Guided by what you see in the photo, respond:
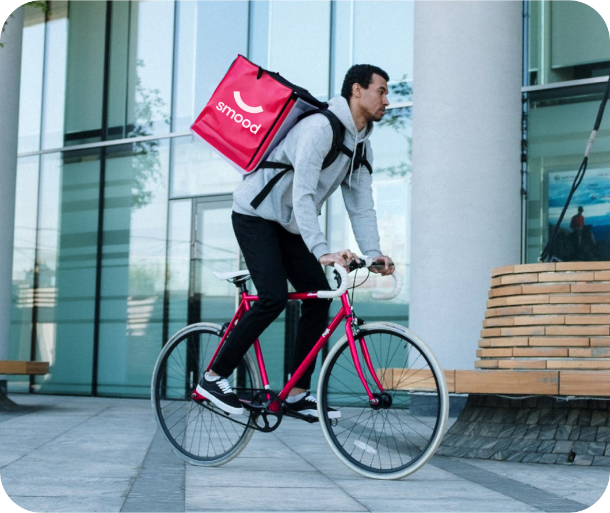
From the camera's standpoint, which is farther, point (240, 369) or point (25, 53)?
point (25, 53)

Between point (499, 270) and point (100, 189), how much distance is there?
9465 mm

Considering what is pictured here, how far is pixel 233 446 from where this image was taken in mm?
4414

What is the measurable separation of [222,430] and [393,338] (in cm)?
130

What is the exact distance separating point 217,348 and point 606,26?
693 cm

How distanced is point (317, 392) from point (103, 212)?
10074 millimetres

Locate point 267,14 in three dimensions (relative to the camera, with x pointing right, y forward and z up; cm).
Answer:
(-51, 1239, 330)

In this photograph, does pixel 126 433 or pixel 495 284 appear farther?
pixel 126 433

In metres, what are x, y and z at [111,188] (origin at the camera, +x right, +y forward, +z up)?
(-2.88, 13.52, 1.01)

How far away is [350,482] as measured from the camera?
384cm

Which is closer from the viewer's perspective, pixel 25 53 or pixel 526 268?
pixel 526 268

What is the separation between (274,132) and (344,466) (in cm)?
168

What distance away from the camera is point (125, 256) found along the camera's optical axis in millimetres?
13266

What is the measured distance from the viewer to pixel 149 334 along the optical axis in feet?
42.8

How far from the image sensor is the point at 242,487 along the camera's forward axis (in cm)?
365

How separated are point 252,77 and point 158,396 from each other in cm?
178

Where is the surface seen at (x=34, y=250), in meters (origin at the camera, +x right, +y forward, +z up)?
(-4.21, 14.13, 0.10)

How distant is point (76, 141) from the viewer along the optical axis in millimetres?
13914

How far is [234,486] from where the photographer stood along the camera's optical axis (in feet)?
12.1

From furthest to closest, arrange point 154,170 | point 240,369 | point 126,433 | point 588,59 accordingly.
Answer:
1. point 154,170
2. point 588,59
3. point 126,433
4. point 240,369

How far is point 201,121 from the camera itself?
4.49 metres

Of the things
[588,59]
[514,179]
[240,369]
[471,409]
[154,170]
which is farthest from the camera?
[154,170]

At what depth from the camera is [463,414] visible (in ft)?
17.6
